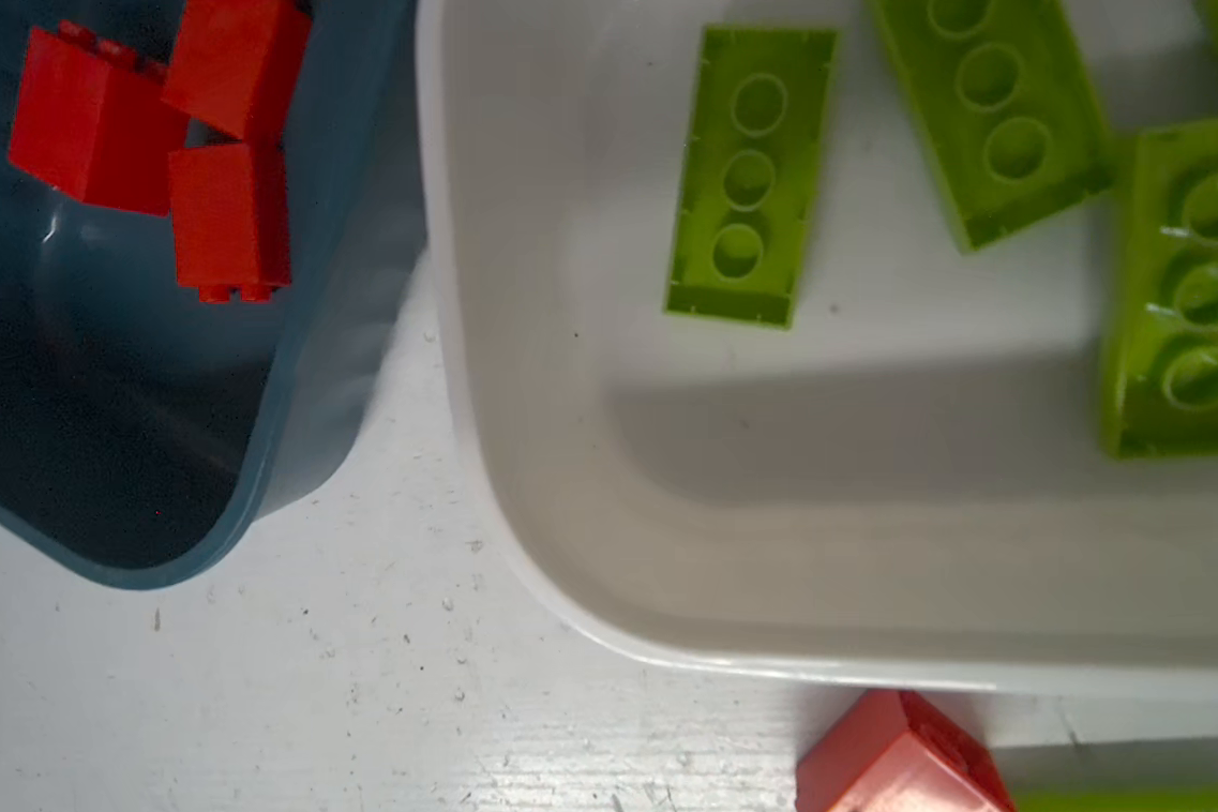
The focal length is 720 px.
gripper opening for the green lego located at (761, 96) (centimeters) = 3
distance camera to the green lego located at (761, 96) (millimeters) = 170
